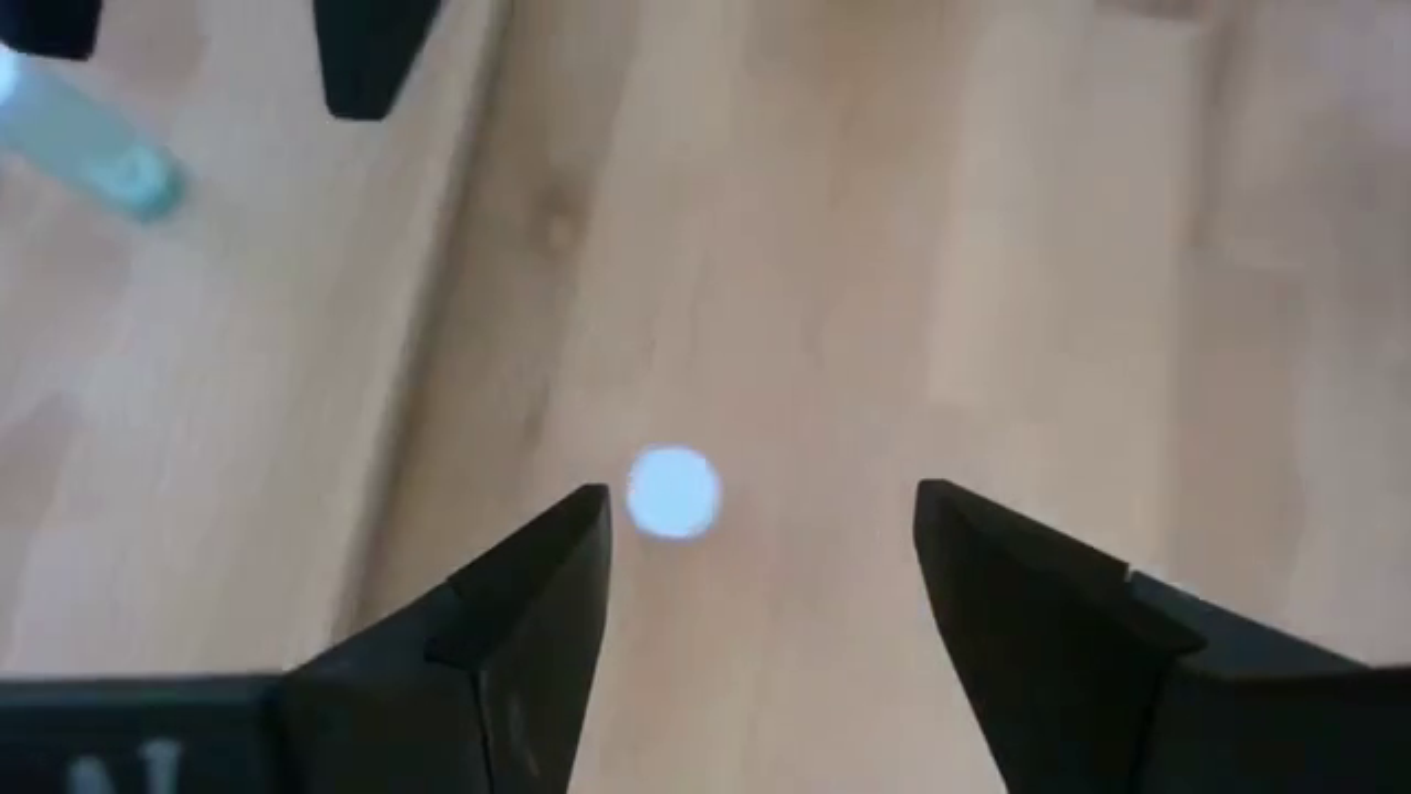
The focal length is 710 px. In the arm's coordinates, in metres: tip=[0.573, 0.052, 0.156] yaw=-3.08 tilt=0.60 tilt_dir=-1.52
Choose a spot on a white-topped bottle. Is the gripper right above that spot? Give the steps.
White-topped bottle: at (60, 129)
Where the gripper would land: (735, 544)
Error right in the picture ≈ -0.188 m
Error up in the picture ≈ 0.108 m
Picture right, in the arm's axes = (cos(yaw), sin(yaw)) = (cos(-3.08), sin(-3.08)) = (-0.998, -0.062)
Picture up, in the arm's axes = (-sin(yaw), cos(yaw)) = (0.062, -0.998)
Move = error right × picture right + error up × picture up = -0.188 × (-0.998, -0.062) + 0.108 × (0.062, -0.998) = (0.194, -0.096) m
New position = tip + move = (0.573, 0.052) + (0.194, -0.096) = (0.767, -0.044) m
Distance to move = √(0.194² + (-0.096)²) = 0.216 m
Lined up (within 0.02 m)? 0.216 ≥ 0.02, so no
